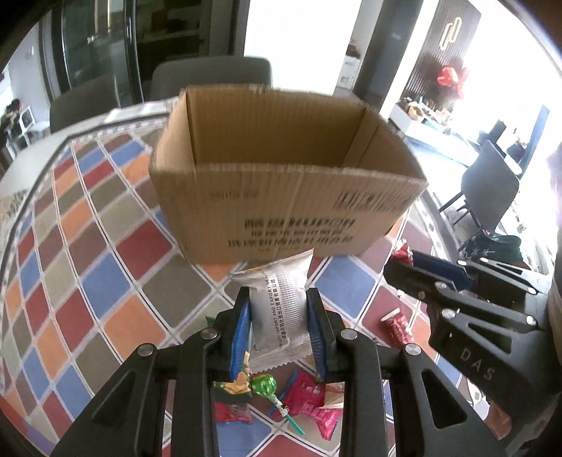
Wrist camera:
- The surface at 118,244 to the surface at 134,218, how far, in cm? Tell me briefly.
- Roughly 4.6 cm.
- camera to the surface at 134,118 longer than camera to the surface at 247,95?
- Yes.
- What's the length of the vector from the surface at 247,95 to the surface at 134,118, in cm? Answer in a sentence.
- I'd say 42.6 cm.
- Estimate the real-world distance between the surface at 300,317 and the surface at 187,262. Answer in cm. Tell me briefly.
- Looks like 18.1 cm.
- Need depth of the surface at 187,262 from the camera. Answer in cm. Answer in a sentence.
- Its depth is about 24.2 cm.
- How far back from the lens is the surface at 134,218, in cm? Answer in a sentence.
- That's 26.0 cm.
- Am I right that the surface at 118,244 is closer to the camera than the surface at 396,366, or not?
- No.
